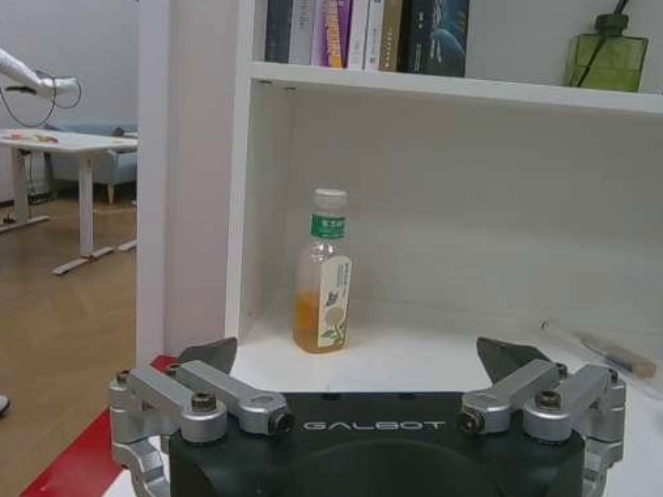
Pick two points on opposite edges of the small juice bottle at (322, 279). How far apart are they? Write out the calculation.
Physical size ≈ 20.5 cm
Opposite edges: (318, 353), (329, 190)
Apparent size = √((329 − 318)² + (353 − 190)²) = 163 px
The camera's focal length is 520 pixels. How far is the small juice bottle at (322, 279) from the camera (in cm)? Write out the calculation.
Depth = focal length × physical size ÷ apparent size = 520 × 20.5 ÷ 163 = 65.4 cm
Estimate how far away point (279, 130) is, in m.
0.736
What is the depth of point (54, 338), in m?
2.254
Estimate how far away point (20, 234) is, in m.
3.788
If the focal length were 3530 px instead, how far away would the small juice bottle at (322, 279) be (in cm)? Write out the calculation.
Depth = focal length × physical size ÷ apparent size = 3530 × 20.5 ÷ 163 = 444.0 cm
